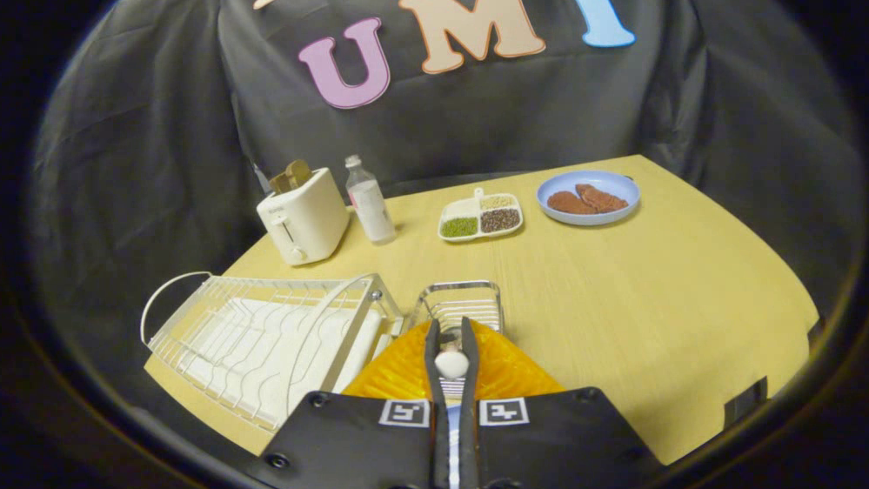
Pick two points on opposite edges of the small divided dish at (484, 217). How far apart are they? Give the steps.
Real size ≈ 16.6 cm
Edges: (439, 220), (520, 206)
Size in the image = √((520 − 439)² + (220 − 206)²) = 82 px
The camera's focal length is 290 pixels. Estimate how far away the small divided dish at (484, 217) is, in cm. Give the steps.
Depth = focal length × real size ÷ size in the image = 290 × 16.6 ÷ 82 = 58.7 cm
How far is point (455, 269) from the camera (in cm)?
44.8
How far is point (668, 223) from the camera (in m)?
0.401
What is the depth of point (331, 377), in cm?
18.7
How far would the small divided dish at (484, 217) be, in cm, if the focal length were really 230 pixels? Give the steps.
Depth = focal length × real size ÷ size in the image = 230 × 16.6 ÷ 82 = 46.6 cm
